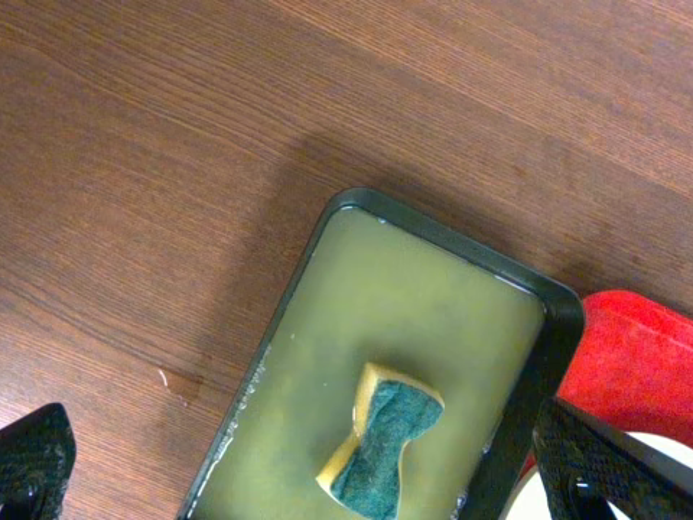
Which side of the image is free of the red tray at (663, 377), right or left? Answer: left
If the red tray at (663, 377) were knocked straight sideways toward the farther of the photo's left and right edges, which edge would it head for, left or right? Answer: left
